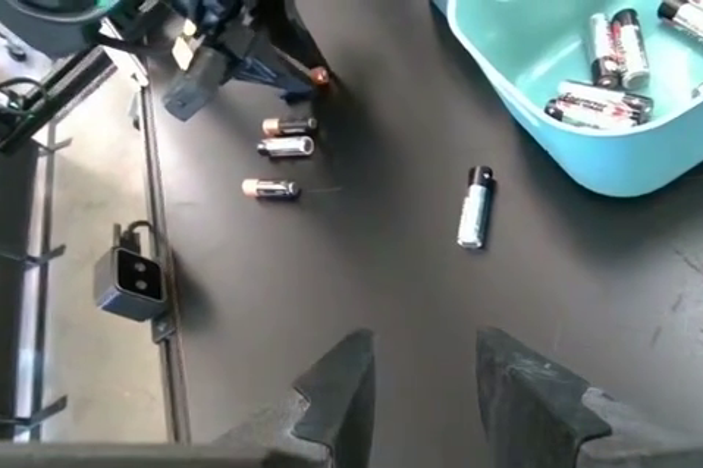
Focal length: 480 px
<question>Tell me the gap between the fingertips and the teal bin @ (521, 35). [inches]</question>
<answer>about 9.8 in</answer>
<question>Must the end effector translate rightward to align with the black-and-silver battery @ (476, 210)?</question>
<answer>yep</answer>
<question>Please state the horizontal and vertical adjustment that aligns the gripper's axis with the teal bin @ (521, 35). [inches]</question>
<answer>right: 3.0 in, up: 3.4 in</answer>
